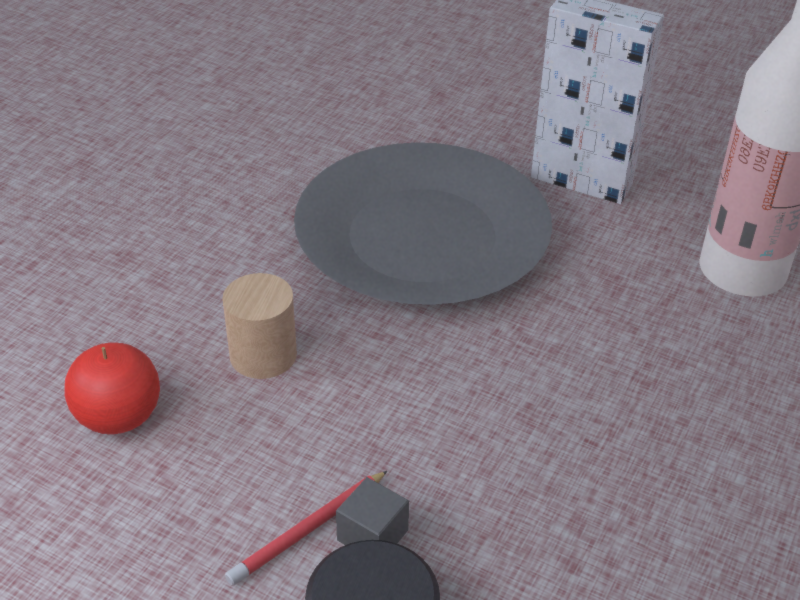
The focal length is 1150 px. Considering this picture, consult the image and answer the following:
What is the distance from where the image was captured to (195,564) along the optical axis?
77.7 centimetres

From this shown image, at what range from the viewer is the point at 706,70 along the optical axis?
1.25m

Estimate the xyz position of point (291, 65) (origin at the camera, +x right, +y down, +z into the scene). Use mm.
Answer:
(-117, -254, 1246)

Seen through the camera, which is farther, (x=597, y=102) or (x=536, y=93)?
(x=536, y=93)

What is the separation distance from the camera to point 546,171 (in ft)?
3.57

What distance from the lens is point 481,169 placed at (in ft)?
3.55

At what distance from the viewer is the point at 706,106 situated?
1.20 metres

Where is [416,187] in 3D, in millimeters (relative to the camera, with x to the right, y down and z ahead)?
(15, -106, 1081)

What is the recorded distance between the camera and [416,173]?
1.09 metres

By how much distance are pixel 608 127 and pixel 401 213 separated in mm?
201

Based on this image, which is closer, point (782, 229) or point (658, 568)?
point (658, 568)

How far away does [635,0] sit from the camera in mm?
1363

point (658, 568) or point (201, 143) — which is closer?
point (658, 568)

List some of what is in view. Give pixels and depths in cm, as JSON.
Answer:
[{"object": "block", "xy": [372, 514], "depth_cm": 76.6}, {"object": "plate", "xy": [423, 223], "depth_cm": 104.3}]

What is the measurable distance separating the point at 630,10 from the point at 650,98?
24.2cm

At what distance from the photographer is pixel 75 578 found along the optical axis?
2.520ft

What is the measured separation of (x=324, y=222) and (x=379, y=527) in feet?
1.15

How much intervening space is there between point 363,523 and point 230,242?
13.97 inches
